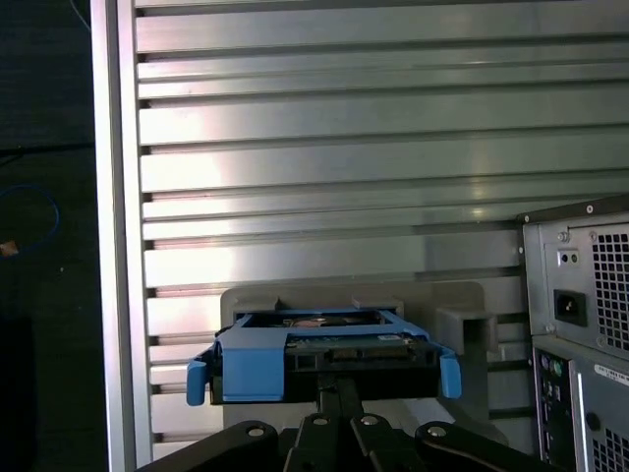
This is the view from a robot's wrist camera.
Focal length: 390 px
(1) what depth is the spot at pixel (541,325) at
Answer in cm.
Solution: Roughly 31.5 centimetres
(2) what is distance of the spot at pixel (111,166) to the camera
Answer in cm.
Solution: Roughly 32.3 centimetres
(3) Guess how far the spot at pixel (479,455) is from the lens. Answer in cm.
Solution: Roughly 9.1 centimetres
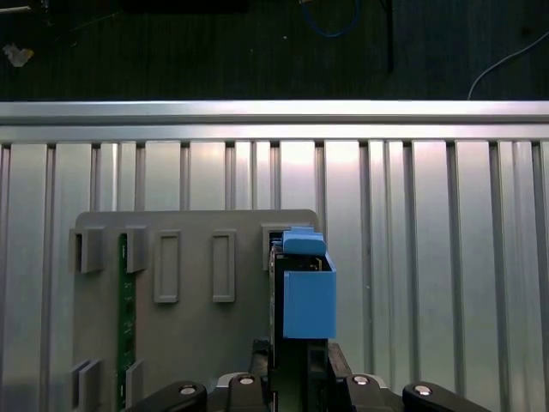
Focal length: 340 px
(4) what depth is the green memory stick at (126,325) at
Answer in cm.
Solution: Roughly 26.5 centimetres
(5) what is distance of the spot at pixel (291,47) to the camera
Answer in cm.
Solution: Roughly 114.1 centimetres
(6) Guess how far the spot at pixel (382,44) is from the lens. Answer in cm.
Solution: Roughly 114.7 centimetres
